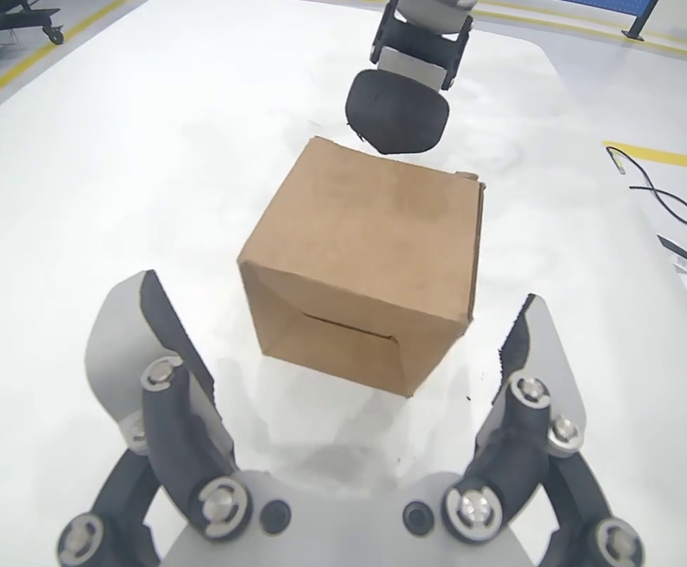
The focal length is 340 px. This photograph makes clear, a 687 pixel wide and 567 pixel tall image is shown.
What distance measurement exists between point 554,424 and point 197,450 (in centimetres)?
8.0

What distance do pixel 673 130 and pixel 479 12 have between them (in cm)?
161.0

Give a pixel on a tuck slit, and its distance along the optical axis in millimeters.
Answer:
[348,325], 129 millimeters

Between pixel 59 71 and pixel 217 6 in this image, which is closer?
pixel 59 71

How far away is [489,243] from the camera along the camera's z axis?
0.781ft

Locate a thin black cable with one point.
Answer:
(666, 201)

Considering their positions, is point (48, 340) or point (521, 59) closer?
point (48, 340)

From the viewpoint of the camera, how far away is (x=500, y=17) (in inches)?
92.14

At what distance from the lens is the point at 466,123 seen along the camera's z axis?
13.13 inches

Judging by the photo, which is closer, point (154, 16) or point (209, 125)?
point (209, 125)

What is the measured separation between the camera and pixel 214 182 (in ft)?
0.830

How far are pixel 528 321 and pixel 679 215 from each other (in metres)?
1.678

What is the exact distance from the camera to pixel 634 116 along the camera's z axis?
63.60 inches

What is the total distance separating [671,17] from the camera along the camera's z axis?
2.316 metres

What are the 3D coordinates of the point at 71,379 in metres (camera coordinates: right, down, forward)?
(-0.135, 0.047, 0.163)

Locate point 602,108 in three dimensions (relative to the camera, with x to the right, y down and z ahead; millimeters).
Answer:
(1350, -912, 1639)

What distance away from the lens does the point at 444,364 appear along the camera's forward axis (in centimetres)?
18.2

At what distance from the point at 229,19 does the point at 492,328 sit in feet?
1.690

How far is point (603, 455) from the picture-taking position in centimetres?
15.9
